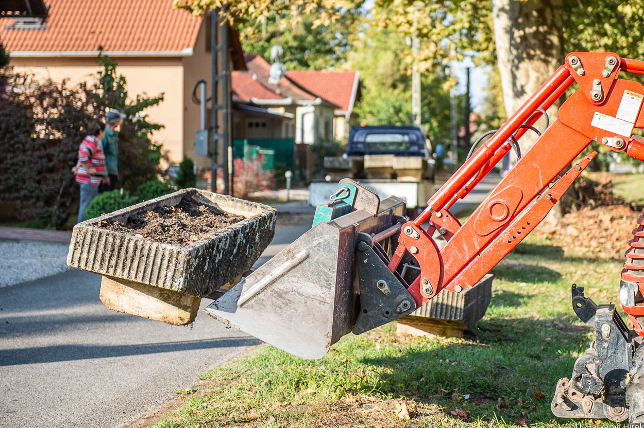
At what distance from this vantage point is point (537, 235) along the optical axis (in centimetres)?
1250

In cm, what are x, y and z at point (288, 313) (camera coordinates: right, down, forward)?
(-18, 52, 342)

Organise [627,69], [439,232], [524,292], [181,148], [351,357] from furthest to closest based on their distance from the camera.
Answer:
[181,148]
[524,292]
[351,357]
[439,232]
[627,69]

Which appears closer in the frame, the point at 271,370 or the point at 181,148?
the point at 271,370

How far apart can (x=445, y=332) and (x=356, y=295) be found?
2.37m

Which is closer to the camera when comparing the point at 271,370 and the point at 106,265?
the point at 106,265

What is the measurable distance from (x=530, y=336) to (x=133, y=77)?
2028 cm

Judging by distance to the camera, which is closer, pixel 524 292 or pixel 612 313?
pixel 612 313

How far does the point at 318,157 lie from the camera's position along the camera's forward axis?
31.3 m

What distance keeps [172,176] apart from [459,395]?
39.3 feet

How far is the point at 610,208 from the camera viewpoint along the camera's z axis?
1420 centimetres

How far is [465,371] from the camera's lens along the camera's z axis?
480 centimetres

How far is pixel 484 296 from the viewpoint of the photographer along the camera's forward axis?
19.0 feet

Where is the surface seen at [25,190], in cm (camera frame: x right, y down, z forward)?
(-545, -44, 1203)

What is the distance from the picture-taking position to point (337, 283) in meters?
3.38

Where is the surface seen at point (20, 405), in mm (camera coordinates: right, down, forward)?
(-1957, 1245, 4246)

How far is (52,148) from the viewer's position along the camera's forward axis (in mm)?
11917

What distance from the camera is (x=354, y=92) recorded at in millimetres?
46186

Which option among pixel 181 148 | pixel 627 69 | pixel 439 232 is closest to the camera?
pixel 627 69

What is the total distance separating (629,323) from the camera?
6211 mm

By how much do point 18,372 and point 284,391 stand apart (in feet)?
6.71

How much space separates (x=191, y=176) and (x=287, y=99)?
63.7 feet

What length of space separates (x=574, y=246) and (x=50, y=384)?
916 cm
